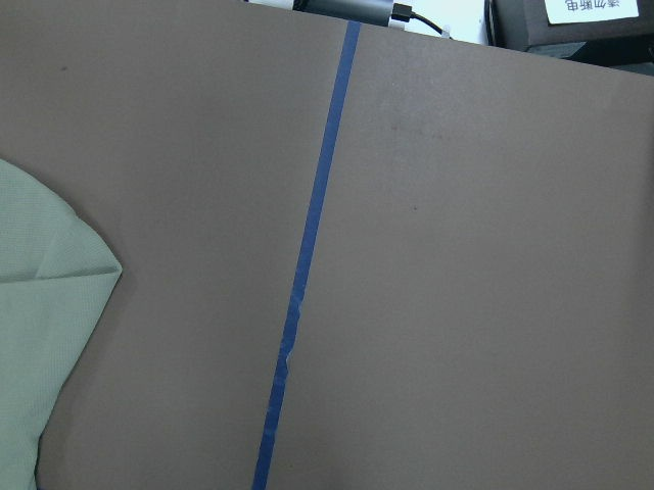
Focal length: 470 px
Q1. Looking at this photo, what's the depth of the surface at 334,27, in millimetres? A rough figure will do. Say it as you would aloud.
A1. Three hundred seventy-three millimetres.

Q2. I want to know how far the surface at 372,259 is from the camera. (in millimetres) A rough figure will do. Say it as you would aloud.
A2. Three hundred sixty-two millimetres.

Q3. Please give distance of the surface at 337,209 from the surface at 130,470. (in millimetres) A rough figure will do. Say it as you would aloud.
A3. Two hundred fifty millimetres.

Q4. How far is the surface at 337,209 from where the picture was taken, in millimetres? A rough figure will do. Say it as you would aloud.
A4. Three hundred sixty-four millimetres.

